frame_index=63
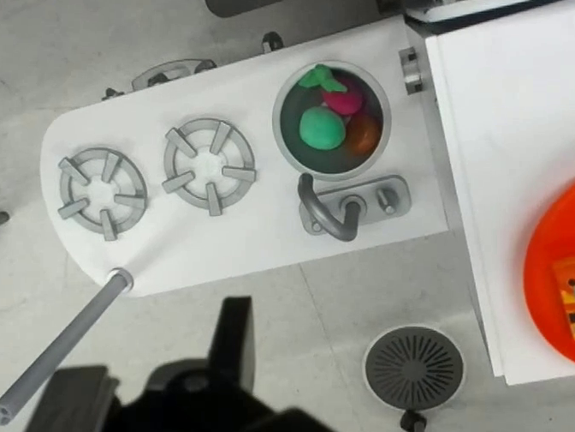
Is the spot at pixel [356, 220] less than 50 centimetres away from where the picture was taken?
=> No.
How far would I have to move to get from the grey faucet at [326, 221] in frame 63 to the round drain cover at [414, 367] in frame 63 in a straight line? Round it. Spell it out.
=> Eighty-six centimetres.
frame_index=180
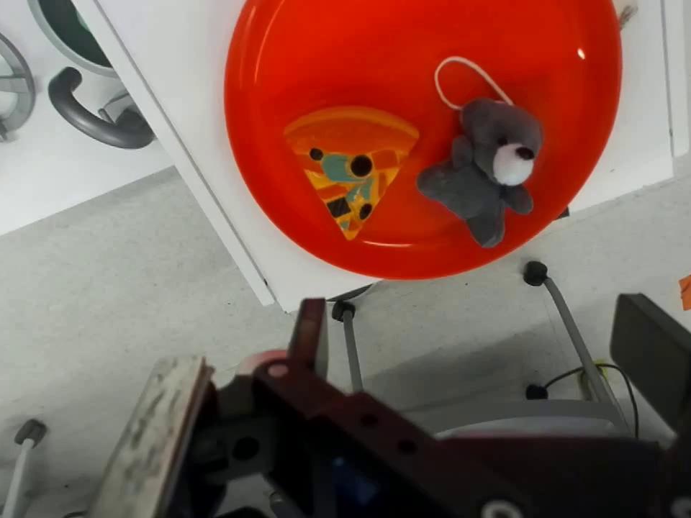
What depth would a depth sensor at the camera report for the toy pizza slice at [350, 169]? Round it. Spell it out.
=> Twenty-six centimetres.
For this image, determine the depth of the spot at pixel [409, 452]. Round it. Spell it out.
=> Eight centimetres.
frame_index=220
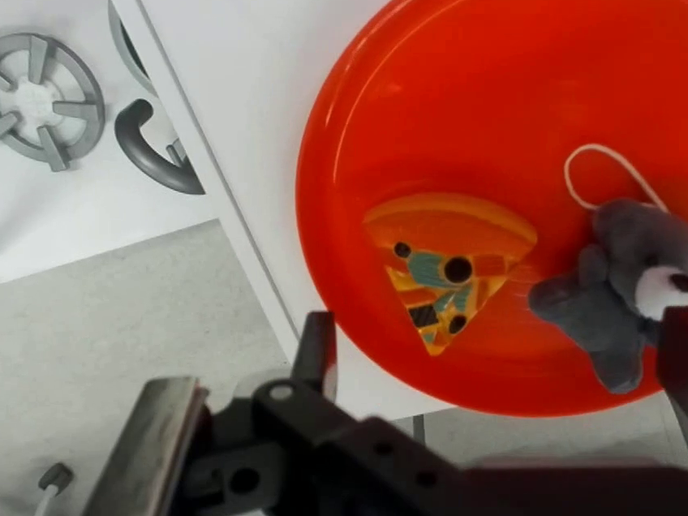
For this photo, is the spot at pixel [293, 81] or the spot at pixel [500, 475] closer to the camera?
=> The spot at pixel [500, 475].
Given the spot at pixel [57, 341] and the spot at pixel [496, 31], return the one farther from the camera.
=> The spot at pixel [57, 341].
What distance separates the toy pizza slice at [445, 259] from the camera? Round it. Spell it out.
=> Twenty-two centimetres.
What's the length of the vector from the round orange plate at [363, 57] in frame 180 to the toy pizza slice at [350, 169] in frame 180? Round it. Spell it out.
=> Five centimetres.
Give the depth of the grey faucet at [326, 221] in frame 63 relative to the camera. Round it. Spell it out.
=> Seventy-four centimetres.
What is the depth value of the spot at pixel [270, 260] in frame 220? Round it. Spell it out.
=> Twenty-six centimetres.
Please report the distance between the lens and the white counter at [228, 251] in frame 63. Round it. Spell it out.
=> Ninety-seven centimetres.
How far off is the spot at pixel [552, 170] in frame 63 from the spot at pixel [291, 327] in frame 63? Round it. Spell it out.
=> One hundred ten centimetres.
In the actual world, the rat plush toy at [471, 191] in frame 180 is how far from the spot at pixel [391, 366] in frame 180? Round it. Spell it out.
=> One hundred twenty-two centimetres.
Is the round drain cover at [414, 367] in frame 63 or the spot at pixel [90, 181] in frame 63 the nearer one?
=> The spot at pixel [90, 181] in frame 63.
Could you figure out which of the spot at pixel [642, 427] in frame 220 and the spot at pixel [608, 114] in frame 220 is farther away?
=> The spot at pixel [642, 427] in frame 220.
